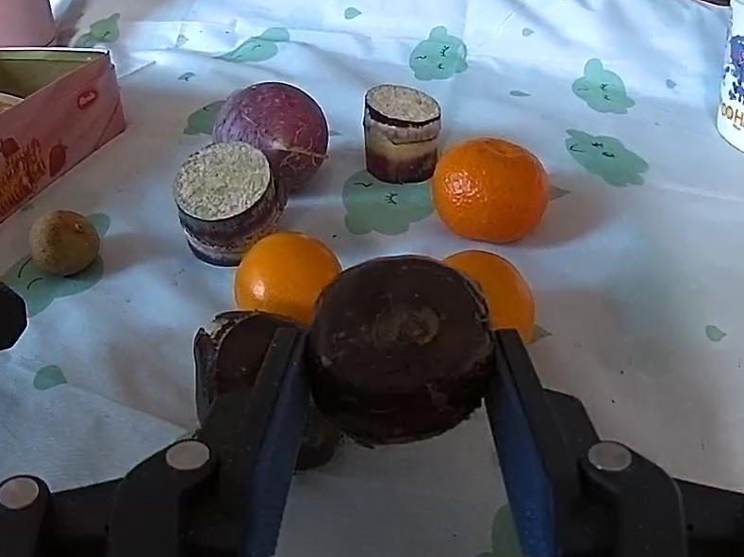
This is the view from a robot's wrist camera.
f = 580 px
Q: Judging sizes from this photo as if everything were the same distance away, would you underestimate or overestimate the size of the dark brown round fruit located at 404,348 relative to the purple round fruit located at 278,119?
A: overestimate
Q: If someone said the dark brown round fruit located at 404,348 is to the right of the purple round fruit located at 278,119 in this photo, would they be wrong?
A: no
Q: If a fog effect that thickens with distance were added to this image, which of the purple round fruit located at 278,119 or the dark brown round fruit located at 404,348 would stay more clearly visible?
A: the dark brown round fruit
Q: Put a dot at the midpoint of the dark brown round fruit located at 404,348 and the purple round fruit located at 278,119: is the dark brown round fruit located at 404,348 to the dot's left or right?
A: right
